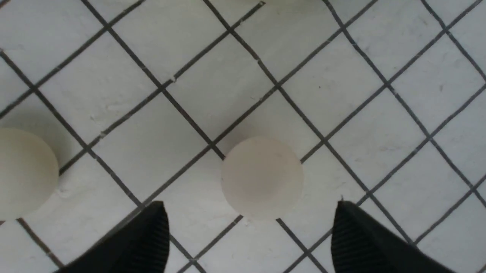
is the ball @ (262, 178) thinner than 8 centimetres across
Yes
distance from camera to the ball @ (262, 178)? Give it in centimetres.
15.3 centimetres
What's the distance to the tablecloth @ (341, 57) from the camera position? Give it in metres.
0.189 metres
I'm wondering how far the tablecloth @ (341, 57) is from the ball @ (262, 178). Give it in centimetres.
8.6 centimetres
